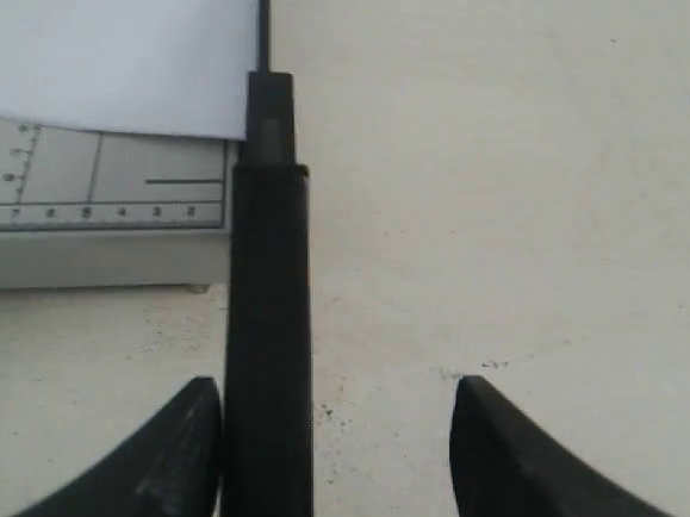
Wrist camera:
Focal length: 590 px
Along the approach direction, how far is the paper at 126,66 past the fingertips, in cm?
About 11.2cm, forward only.

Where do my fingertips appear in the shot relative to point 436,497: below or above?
The fingertips appear above point 436,497 in the shot.

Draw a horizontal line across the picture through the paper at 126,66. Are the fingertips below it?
Yes.

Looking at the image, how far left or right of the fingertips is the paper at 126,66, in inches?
I'd say 2.8in left.

